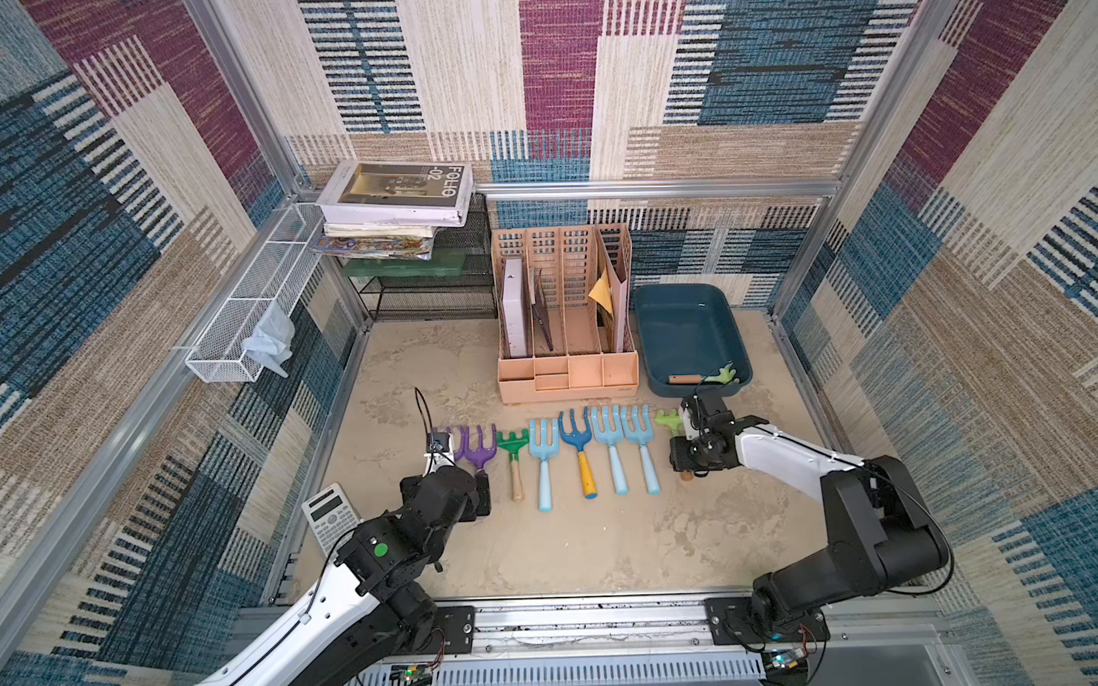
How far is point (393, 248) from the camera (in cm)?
82.3
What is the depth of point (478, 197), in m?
0.951
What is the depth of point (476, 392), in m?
1.074
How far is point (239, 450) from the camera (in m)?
0.784
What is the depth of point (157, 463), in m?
0.625
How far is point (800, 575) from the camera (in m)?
0.591
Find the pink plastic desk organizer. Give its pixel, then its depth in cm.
(555, 301), 122.3 cm
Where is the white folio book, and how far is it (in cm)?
(401, 194), 84.9 cm
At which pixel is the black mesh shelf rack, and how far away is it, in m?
(457, 275), 0.968 m
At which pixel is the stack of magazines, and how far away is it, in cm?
(374, 241), 83.9 cm
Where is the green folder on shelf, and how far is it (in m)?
(441, 263), 1.032 m
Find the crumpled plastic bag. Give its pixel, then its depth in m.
(269, 345), 0.672 m
